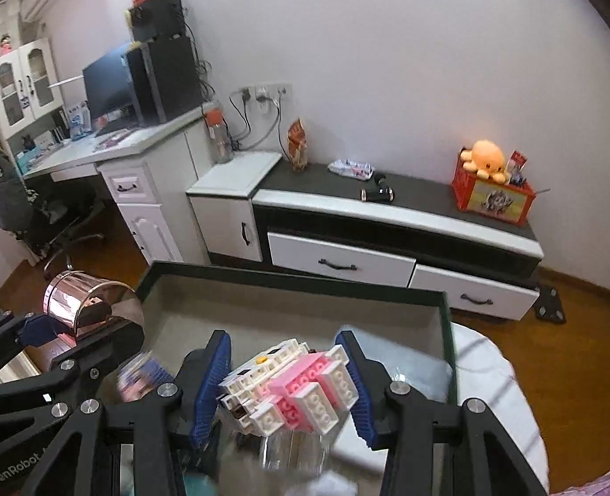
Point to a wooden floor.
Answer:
(586, 320)

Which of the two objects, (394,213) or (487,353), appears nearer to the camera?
(487,353)

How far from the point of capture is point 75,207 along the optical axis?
1289 millimetres

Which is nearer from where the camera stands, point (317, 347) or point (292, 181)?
point (317, 347)

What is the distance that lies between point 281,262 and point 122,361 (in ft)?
3.587

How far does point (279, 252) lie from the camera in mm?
1155

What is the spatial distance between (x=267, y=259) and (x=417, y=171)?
799 millimetres

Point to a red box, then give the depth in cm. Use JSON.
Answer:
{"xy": [491, 198], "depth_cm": 87.1}

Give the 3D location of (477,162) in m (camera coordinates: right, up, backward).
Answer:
(0.648, 0.330, -0.836)

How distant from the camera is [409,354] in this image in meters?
0.165

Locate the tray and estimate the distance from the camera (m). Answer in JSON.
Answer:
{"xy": [286, 278], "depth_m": 0.230}

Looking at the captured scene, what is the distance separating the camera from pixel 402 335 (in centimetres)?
23.5

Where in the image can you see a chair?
[17, 206]

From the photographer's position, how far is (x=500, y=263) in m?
0.858

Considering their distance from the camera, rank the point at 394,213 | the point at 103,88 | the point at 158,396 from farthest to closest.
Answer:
the point at 103,88, the point at 394,213, the point at 158,396

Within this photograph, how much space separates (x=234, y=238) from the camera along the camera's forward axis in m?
1.187

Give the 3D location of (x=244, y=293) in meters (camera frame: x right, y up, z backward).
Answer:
(-0.057, -0.042, -0.250)

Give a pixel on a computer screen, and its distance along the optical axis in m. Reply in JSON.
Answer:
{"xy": [107, 84], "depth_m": 0.988}

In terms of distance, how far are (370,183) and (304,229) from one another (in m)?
0.337

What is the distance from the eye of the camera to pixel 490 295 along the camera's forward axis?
89.8cm

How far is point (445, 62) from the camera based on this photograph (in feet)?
2.548

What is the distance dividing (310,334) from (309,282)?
52 mm

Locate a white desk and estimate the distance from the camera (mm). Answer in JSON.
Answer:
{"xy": [140, 144], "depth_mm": 775}
